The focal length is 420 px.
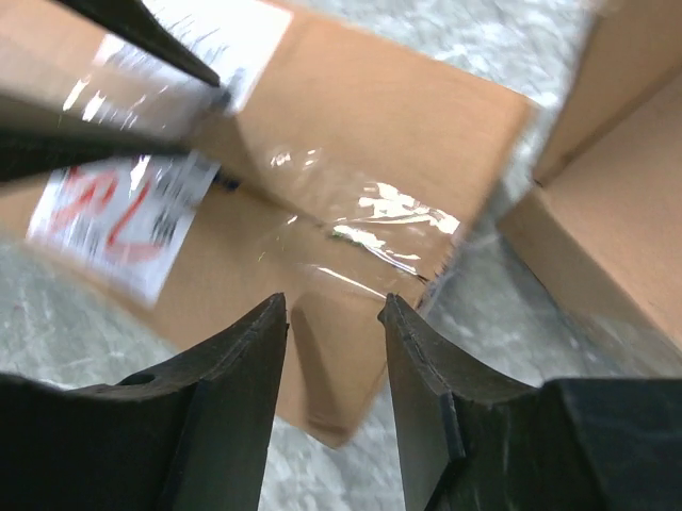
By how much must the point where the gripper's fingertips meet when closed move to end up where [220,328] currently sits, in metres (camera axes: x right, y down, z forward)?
(-0.044, 0.010, 0.010)

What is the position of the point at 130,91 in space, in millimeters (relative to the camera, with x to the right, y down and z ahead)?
(-91, -68, 173)

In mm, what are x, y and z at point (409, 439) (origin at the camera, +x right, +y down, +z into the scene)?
(13, 40, 91)

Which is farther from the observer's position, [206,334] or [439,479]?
[206,334]

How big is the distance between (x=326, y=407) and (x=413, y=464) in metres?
0.067

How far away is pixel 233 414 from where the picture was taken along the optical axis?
3.37 inches

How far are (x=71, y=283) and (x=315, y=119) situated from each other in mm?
239

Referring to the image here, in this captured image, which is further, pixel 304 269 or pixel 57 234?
pixel 57 234

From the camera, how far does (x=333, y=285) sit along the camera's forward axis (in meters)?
0.151

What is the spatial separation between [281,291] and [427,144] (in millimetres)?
75

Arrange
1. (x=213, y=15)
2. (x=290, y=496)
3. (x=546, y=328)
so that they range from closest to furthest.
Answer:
1. (x=213, y=15)
2. (x=546, y=328)
3. (x=290, y=496)

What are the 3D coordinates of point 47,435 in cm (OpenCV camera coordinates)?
(-2.8, 1.7, 3.8)

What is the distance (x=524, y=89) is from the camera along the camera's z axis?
0.236 metres

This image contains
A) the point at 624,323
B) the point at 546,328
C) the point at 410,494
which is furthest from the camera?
the point at 546,328

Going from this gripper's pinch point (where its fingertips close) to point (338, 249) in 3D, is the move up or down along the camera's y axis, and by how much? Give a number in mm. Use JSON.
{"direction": "up", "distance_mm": 20}

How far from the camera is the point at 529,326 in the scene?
22.6cm

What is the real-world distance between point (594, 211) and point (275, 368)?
10.9 cm

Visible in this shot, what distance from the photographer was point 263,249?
0.158m

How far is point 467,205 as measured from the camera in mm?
144

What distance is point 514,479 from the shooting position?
43 millimetres

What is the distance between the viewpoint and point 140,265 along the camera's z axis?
16.8cm

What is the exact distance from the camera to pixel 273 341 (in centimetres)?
12.5

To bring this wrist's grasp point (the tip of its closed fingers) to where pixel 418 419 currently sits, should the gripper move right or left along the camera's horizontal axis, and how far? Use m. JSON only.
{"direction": "right", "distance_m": 0.019}

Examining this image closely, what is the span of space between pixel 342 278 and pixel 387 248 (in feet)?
0.063

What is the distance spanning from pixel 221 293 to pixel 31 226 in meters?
0.095

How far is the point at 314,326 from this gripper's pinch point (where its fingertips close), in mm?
11
